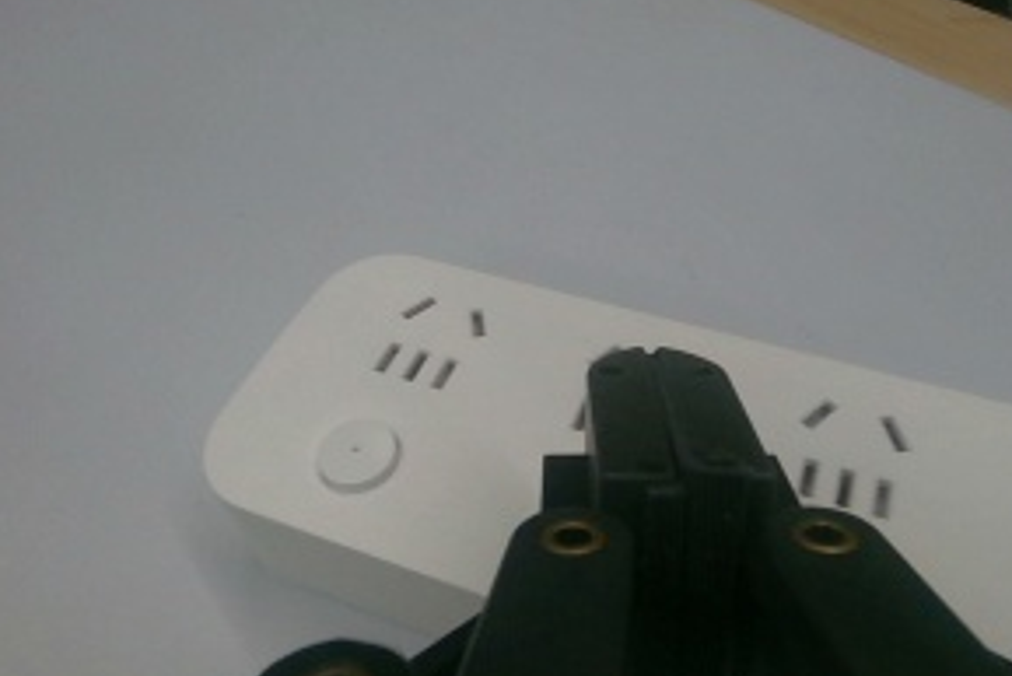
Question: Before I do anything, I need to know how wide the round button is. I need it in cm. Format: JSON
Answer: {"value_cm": 1.4}

